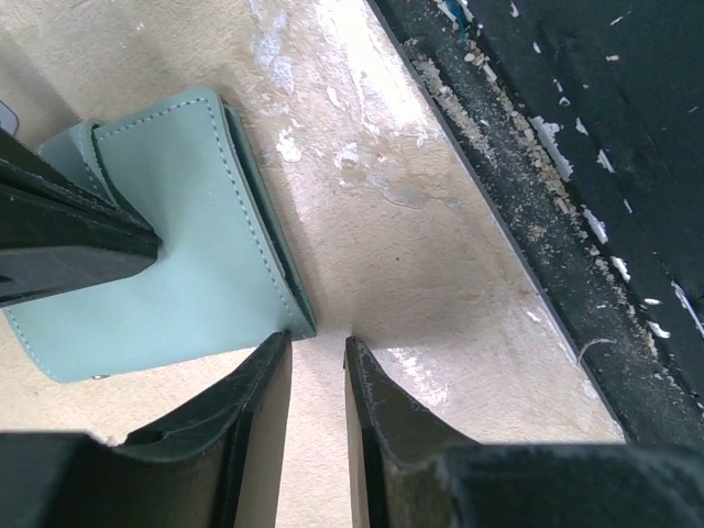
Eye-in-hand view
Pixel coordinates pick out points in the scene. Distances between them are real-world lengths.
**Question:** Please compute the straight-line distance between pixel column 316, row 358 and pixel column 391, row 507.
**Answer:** 4.5 inches

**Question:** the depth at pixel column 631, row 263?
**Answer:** 4.8 inches

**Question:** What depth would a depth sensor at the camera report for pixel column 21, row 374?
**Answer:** 7.9 inches

